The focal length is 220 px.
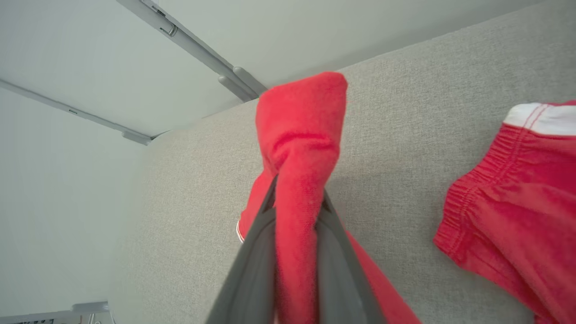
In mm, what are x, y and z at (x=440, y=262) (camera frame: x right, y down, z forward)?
(111, 74, 158)

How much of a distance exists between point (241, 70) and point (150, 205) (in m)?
0.449

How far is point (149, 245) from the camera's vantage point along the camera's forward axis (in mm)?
372

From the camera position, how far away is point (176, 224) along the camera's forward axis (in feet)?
1.113

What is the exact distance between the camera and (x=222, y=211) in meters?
0.290

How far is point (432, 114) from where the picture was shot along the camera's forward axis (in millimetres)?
192

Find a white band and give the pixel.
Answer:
(555, 120)

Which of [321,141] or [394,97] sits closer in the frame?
[321,141]

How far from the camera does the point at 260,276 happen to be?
6.0 cm

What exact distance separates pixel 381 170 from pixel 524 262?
0.107 metres

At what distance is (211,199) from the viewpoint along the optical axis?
12.17 inches

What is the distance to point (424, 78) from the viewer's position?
0.206 meters

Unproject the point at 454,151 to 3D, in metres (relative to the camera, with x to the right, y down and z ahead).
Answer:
(0.132, -0.007, 0.173)

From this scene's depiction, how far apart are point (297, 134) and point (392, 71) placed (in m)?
0.194

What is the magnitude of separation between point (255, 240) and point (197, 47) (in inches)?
26.58

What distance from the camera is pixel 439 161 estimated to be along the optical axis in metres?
0.176

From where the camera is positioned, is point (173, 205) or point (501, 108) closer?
point (501, 108)

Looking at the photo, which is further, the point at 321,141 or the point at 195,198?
the point at 195,198
